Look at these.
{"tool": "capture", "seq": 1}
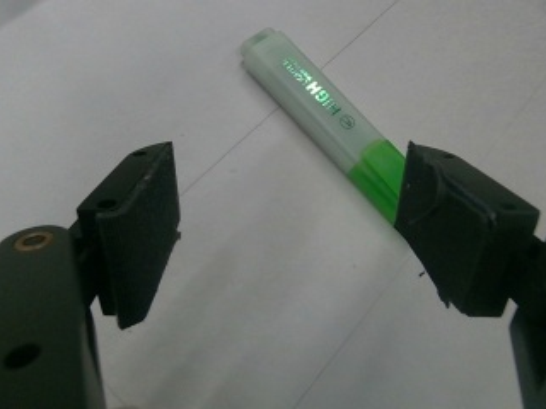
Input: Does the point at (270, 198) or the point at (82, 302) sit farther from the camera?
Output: The point at (270, 198)
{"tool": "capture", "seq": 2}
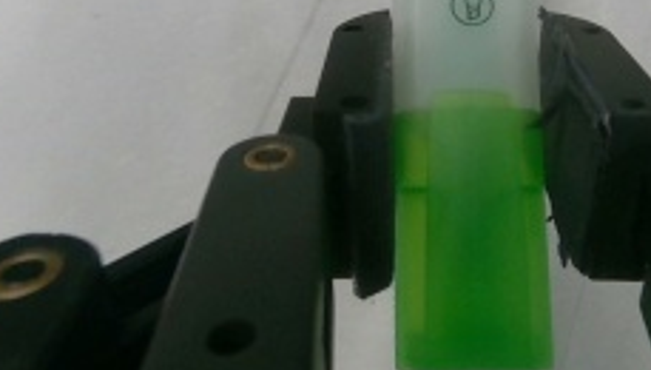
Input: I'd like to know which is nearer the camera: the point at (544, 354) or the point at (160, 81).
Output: The point at (544, 354)
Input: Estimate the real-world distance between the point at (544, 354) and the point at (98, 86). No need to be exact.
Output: About 6 inches
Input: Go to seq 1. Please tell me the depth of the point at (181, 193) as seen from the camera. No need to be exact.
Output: About 6 inches
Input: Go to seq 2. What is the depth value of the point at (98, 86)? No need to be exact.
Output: About 7 inches
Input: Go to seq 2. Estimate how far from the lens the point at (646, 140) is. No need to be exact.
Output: About 3 inches
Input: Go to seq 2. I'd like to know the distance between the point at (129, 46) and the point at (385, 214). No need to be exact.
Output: About 5 inches
